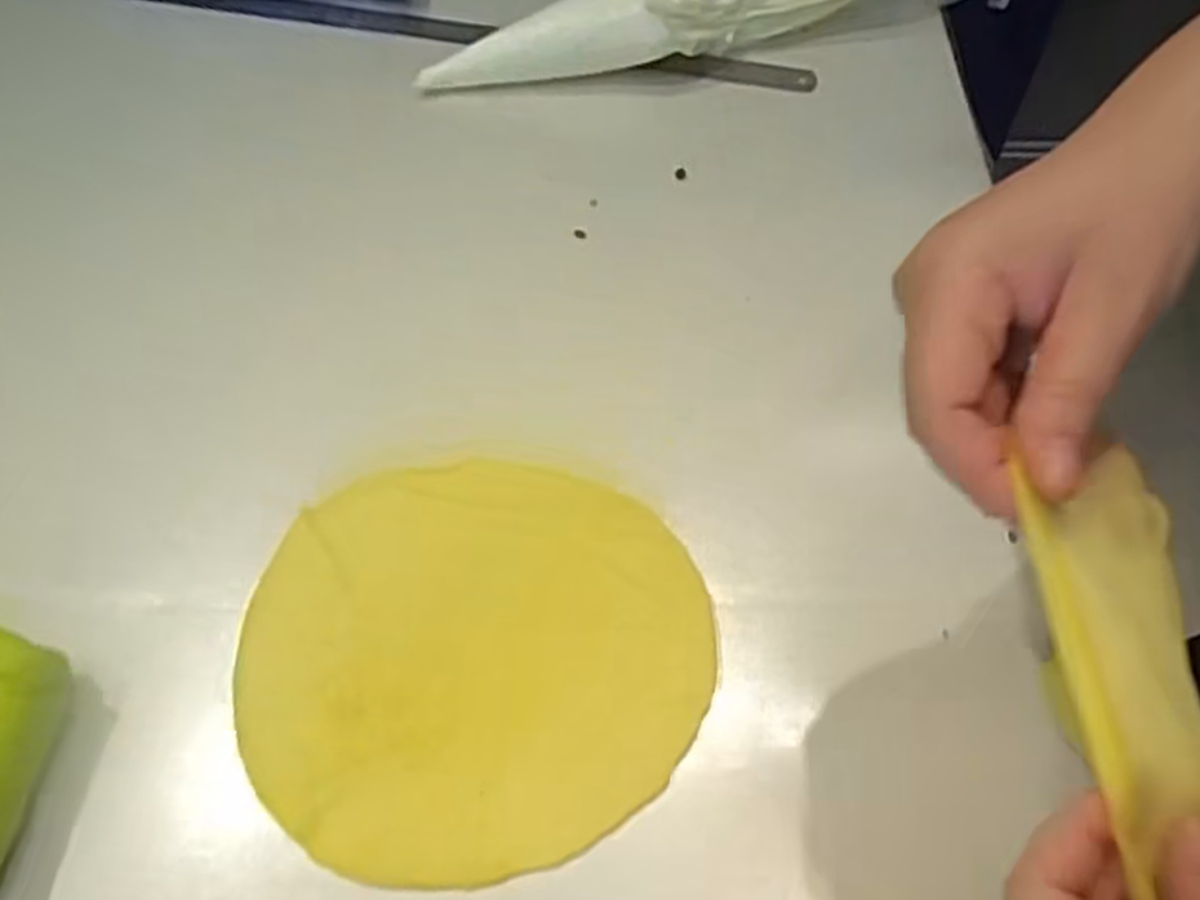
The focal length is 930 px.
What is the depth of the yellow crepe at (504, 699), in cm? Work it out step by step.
Opposite edges: (233, 672), (719, 672)
Physical size ≈ 21.2 cm
Size in the image = 719 − 233 = 486 px
Distance from the camera = focal length × physical size ÷ size in the image = 930 × 21.2 ÷ 486 = 40.6 cm
